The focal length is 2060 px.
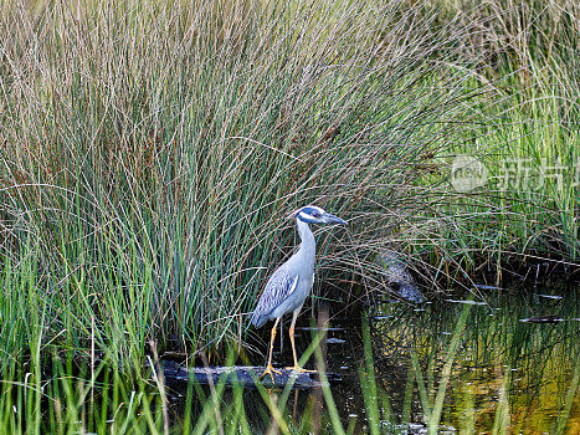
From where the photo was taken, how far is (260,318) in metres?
6.90

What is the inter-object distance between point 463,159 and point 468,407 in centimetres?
349

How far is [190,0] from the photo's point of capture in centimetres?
781

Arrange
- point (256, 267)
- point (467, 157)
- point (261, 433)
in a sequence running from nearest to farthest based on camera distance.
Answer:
point (261, 433), point (256, 267), point (467, 157)

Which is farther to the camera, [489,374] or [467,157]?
[467,157]

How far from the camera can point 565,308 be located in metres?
8.63

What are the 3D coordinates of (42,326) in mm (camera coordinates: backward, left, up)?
(-6391, 769, -338)

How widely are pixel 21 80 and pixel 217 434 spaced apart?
207 centimetres

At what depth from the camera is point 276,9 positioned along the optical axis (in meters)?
8.06

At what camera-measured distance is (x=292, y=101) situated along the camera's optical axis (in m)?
7.45

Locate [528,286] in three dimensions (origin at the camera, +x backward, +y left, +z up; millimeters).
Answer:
(-9404, -1084, -313)

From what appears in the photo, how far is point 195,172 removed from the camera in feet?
23.0

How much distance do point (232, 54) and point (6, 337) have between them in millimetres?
1731

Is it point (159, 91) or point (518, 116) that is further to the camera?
point (518, 116)

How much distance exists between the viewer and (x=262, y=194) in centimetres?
745

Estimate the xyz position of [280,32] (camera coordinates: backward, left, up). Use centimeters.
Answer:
(-803, 4, 72)

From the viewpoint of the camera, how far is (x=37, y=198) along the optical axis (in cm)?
720

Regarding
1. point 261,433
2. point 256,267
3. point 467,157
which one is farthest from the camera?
point 467,157

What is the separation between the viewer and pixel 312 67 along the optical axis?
25.0ft

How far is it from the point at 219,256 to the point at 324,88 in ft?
2.60

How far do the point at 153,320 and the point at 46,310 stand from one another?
37cm

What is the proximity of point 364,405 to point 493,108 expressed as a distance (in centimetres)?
513

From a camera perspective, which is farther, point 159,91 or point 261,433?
point 159,91
